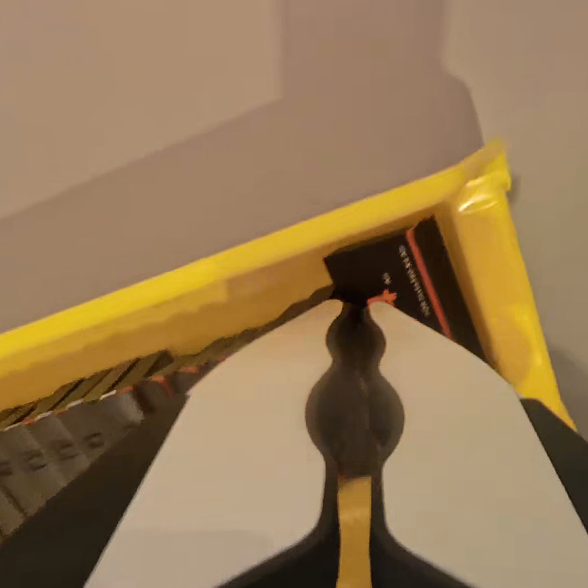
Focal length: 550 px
What's the camera depth reading for the spot at 375,112 (inches)?
7.1

Along the viewing direction, how far away is the spot at 153,102 (inches)?
7.6

Give me the range from the camera to the spot at 373,131. (Unit: inches)
7.1

Which is at less depth: the spot at 83,556 or the spot at 69,121?
spot at 83,556

i need the depth for the spot at 187,63
(Unit: inches)
7.4

If I'm looking through this camera, how far away is the spot at 93,36 (inches)?
7.5

Calculate the distance from the spot at 83,556 to the spot at 153,102. (Unit: inches)
6.2

